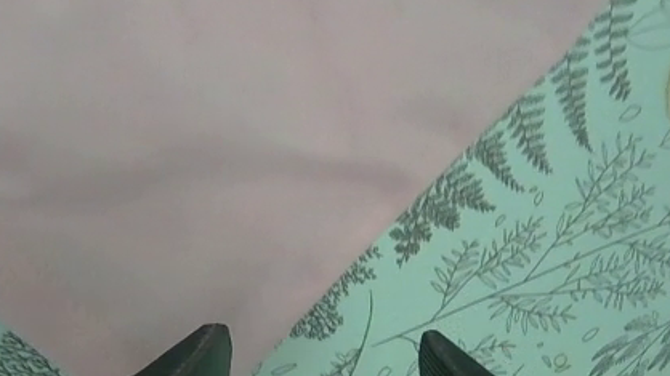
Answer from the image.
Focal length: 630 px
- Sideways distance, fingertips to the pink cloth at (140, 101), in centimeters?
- Maybe 5.3 centimeters to the left.
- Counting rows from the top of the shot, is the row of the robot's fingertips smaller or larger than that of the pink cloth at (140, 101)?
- The row number is larger for the robot's fingertips.
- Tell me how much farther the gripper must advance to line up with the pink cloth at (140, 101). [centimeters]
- 7.0 centimeters from the fingertips.
